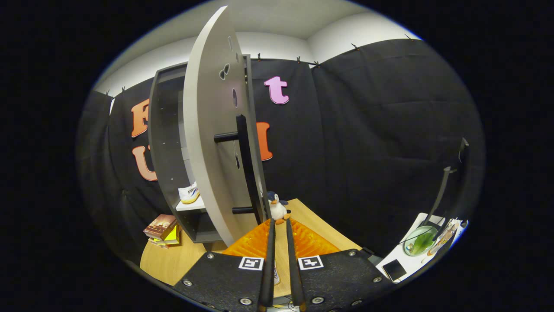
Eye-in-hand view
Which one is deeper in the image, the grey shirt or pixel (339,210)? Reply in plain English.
No grey shirt in view, so I can't say.
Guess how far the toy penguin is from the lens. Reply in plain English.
The camera sees the toy penguin at a depth of 0.715 metres.
